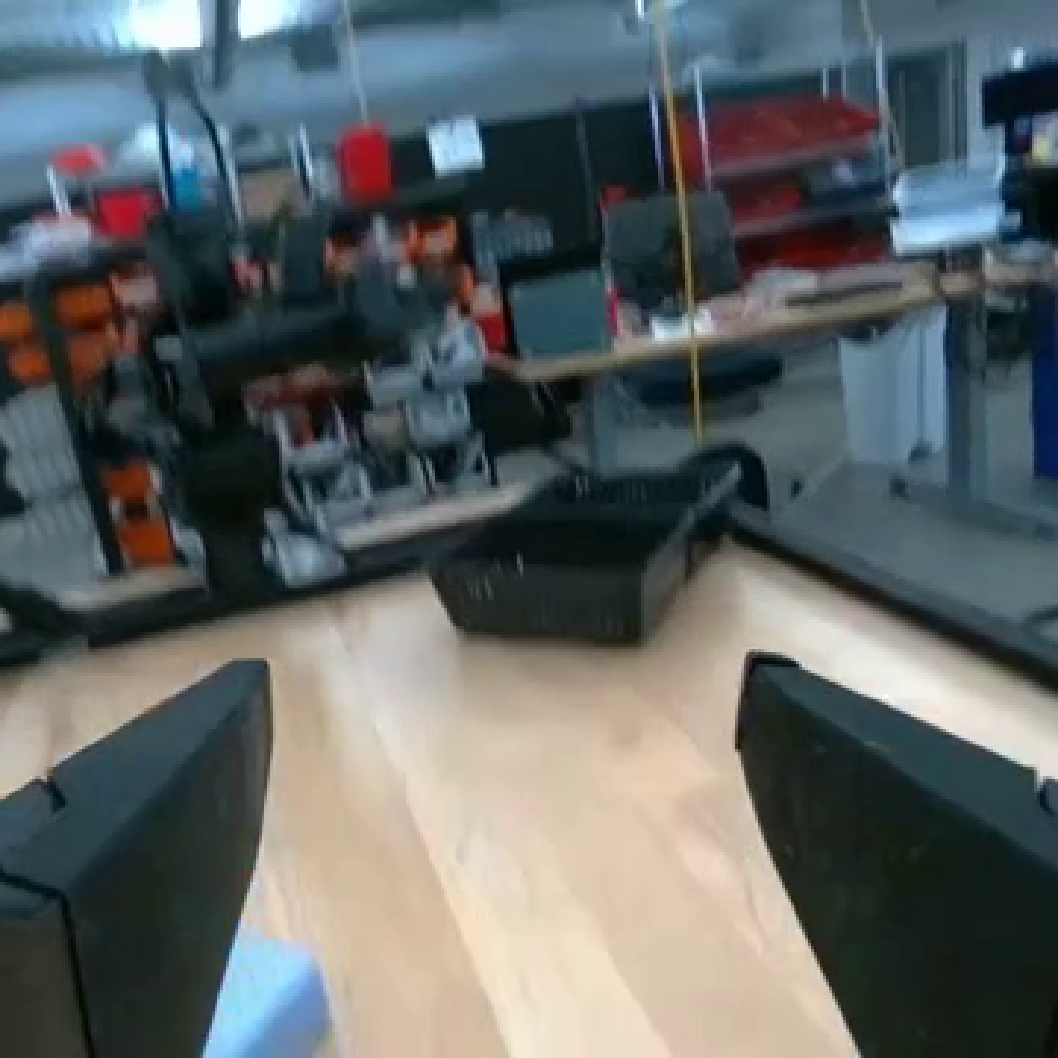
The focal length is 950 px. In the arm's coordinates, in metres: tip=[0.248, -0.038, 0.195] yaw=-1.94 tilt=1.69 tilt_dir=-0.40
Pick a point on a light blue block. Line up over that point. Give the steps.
Light blue block: pixel (271, 1003)
Where the gripper would land: below the image
Offset right in the image: about -0.087 m
Offset up in the image: about 0.163 m
Image right, in the arm's axes = (cos(yaw), sin(yaw)) = (cos(-1.94), sin(-1.94)) = (-0.361, -0.933)
Image up, in the arm's axes = (-sin(yaw), cos(yaw)) = (0.933, -0.361)
Move = offset right * image right + offset up * image up = -0.087 * (-0.361, -0.933) + 0.163 * (0.933, -0.361) = (0.183, 0.022) m
Goal = tip + move = (0.248, -0.038) + (0.183, 0.022) = (0.431, -0.016) m
Distance to move = sqrt(0.183^2 + 0.022^2) = 0.184 m
Lined up before the move (within 0.02 m)? 0.184 >= 0.02, so no
